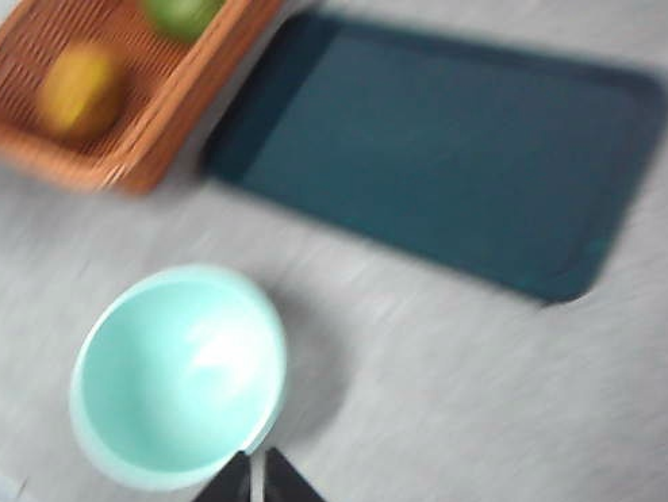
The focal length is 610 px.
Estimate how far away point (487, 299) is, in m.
0.34
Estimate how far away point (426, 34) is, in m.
0.42
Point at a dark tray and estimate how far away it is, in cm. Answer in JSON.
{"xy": [446, 154], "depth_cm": 38.4}
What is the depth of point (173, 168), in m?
0.46
